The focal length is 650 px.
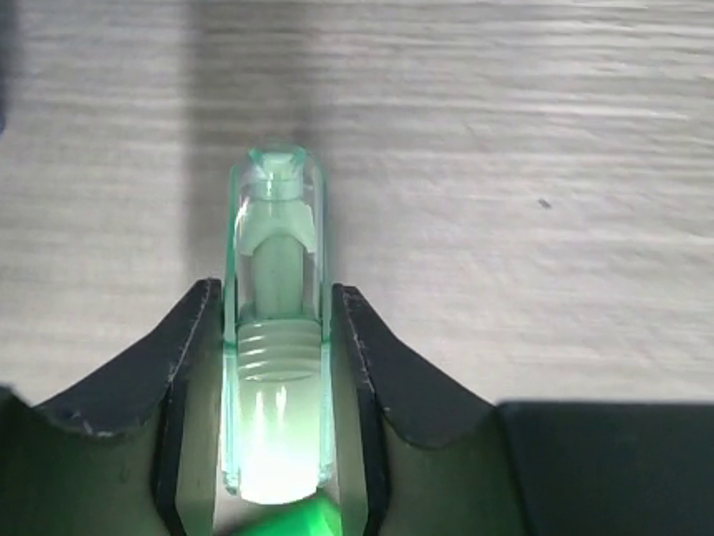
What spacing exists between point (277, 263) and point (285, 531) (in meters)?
0.095

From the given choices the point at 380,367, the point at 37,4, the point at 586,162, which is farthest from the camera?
the point at 586,162

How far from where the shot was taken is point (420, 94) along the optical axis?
6.20 inches

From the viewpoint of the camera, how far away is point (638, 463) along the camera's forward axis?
3.5cm

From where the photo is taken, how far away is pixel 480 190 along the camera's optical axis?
0.168 metres

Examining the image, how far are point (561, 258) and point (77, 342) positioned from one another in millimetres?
134

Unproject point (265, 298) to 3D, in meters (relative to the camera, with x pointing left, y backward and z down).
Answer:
(0.020, -0.141, 0.007)

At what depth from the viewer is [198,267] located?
0.171 metres

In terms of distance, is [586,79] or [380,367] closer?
[380,367]

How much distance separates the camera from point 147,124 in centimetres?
15.5

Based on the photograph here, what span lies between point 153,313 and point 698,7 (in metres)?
0.155

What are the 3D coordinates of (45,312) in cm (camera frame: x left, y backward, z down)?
(8.6, -17.3, 1.2)

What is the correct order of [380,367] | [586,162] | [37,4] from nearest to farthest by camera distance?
1. [380,367]
2. [37,4]
3. [586,162]

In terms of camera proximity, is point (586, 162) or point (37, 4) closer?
point (37, 4)

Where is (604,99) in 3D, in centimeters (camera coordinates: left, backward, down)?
(-6.0, -16.2, -4.1)

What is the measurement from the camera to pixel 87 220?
0.536 ft

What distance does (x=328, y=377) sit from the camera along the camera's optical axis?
0.505 feet

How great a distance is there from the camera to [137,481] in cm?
5.7

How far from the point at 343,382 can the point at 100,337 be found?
0.327ft

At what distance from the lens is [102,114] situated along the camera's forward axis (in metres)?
0.153

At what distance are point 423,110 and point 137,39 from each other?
7.1 centimetres

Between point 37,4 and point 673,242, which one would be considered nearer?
point 37,4

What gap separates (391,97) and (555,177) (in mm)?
47
